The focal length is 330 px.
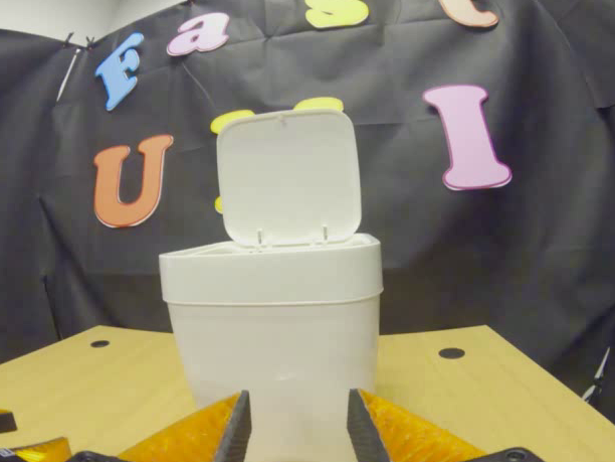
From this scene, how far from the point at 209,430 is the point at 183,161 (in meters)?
0.843

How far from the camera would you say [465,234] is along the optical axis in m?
0.661

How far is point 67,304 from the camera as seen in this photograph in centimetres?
88.5

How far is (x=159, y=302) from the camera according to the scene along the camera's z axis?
81.3cm

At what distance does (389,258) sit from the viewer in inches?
27.76

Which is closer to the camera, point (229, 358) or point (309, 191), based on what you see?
point (229, 358)

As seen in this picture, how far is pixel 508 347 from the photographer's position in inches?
20.61

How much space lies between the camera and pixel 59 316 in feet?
2.930

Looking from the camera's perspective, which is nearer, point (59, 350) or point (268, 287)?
point (268, 287)

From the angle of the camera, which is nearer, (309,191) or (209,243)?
(309,191)

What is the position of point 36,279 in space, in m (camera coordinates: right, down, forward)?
(-0.967, 0.170, 0.827)

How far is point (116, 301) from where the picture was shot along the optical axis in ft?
2.779

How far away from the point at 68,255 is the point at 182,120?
648 millimetres

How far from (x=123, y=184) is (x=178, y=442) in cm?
96.7

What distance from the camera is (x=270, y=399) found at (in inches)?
9.51

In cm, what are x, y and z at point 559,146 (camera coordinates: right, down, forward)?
(62.0, -25.3, 58.5)

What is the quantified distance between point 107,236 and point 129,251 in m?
0.113
